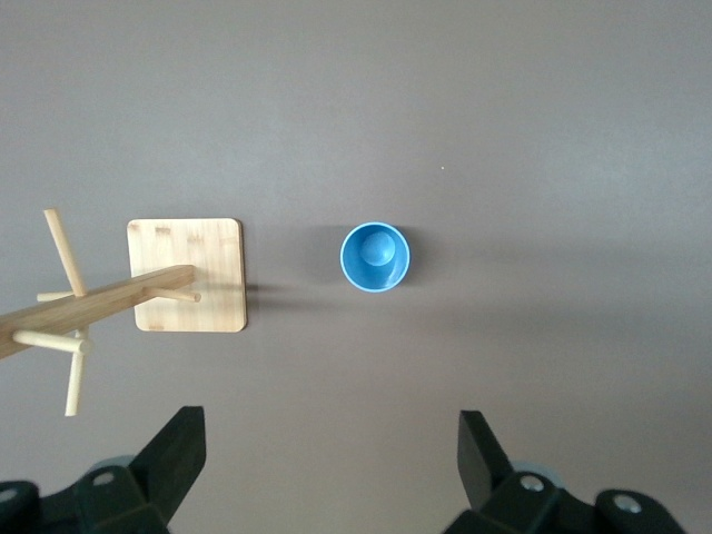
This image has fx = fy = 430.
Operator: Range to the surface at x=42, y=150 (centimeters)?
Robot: 59.7 centimeters
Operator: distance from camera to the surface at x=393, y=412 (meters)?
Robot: 0.624 meters
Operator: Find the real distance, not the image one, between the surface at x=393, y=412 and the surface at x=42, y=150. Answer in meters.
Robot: 0.617 meters
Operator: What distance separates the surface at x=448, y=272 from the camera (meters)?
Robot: 0.588 meters
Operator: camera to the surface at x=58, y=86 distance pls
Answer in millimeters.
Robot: 582 millimeters
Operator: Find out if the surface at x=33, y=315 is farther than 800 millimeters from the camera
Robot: No
